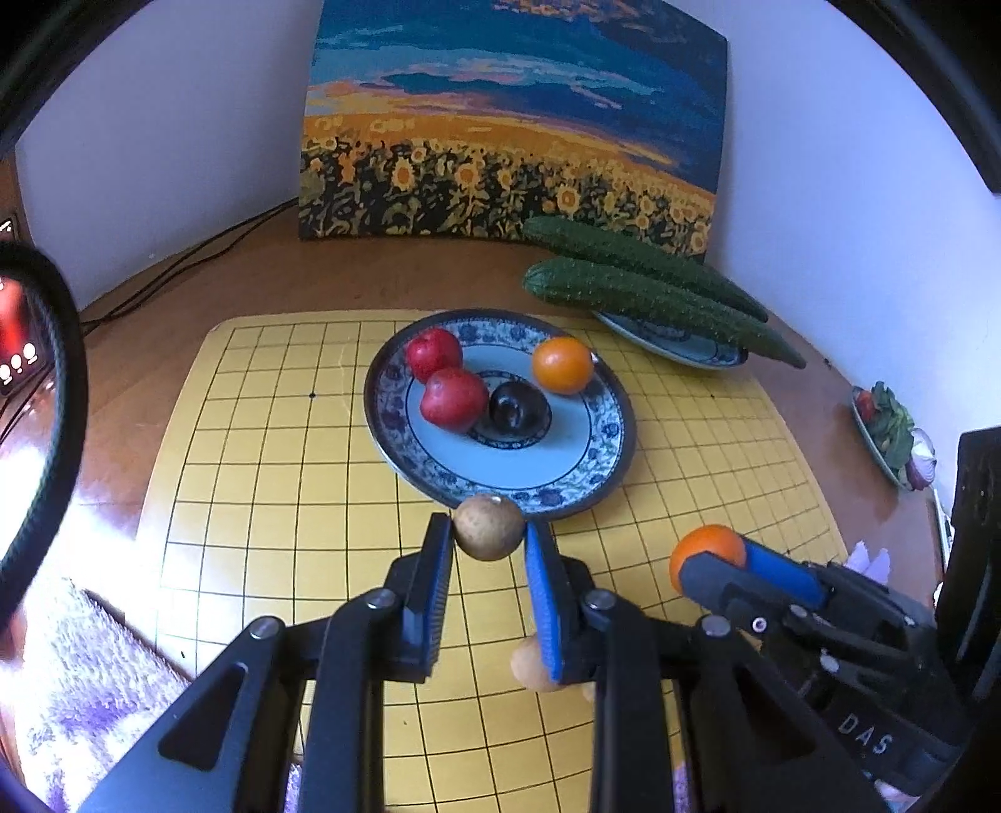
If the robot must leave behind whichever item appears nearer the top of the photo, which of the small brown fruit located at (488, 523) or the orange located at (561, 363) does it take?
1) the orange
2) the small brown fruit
2
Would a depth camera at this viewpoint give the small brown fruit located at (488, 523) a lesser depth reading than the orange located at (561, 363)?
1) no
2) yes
2
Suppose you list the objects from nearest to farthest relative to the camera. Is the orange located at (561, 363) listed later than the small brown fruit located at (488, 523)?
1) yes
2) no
1
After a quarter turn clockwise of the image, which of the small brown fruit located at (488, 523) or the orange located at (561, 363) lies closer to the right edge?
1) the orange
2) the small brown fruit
1
